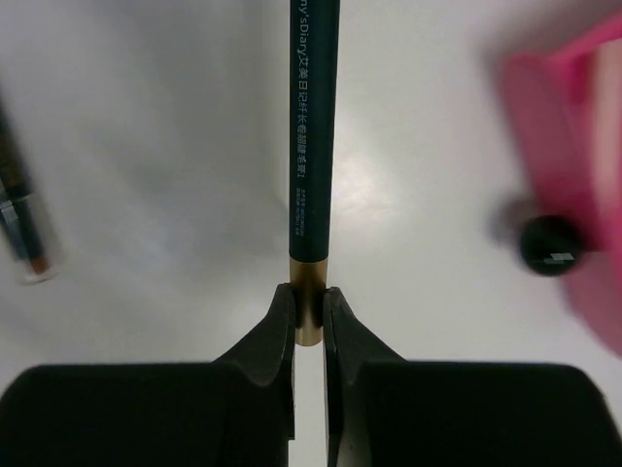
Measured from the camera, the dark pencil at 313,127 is 4.2 inches away.
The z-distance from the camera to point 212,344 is 7.9 inches.
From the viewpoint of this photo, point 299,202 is 4.6 inches away.
